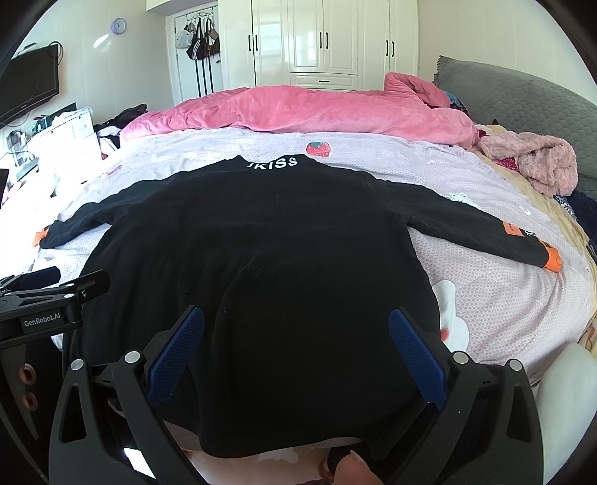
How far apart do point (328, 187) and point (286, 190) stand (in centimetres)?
6.4

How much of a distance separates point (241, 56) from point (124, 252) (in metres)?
2.809

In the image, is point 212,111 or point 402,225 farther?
point 212,111

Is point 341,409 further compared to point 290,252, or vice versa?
point 290,252

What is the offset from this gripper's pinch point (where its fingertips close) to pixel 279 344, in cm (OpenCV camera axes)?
(-1.4, 3.9, 3.5)

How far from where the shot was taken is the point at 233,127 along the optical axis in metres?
0.660

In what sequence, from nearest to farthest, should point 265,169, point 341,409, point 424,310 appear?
point 341,409, point 424,310, point 265,169

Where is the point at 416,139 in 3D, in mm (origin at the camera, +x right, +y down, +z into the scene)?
(357, -314, 558)

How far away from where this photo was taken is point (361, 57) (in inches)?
76.30

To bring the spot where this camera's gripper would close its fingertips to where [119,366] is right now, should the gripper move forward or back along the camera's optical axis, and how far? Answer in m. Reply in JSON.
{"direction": "back", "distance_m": 0.075}

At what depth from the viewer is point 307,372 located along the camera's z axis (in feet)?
0.485

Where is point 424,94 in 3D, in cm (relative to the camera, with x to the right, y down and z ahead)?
(72.9, -85.6, 94.1)

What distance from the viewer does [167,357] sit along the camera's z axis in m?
0.069

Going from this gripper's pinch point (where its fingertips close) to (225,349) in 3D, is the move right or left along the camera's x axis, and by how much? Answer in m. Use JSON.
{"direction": "left", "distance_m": 0.056}

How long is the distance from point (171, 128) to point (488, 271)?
1058mm

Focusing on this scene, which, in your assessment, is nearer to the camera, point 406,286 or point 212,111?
point 406,286

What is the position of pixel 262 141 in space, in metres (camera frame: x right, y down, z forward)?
(-0.087, -0.265, 0.539)

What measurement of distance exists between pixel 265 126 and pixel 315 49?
2.328 metres

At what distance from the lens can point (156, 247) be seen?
243 millimetres

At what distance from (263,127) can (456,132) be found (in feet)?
2.132

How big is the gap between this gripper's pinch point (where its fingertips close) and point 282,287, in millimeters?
75

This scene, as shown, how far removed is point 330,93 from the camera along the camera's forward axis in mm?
582

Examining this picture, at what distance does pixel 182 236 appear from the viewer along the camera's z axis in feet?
0.870

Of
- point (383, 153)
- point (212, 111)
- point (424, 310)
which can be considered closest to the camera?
point (424, 310)

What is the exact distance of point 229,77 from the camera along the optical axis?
2.108 m

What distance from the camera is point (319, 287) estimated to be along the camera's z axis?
0.203 metres

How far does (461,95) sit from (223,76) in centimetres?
251.7
